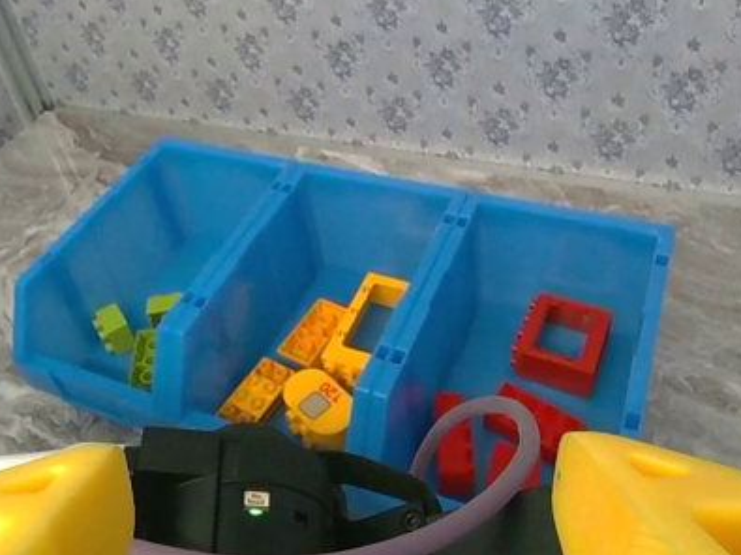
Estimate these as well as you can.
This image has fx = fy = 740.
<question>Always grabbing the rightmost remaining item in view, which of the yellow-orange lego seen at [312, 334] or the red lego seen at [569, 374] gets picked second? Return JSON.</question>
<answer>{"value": "the yellow-orange lego"}</answer>
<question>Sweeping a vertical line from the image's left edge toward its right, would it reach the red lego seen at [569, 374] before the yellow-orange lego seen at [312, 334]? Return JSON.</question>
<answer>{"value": "no"}</answer>
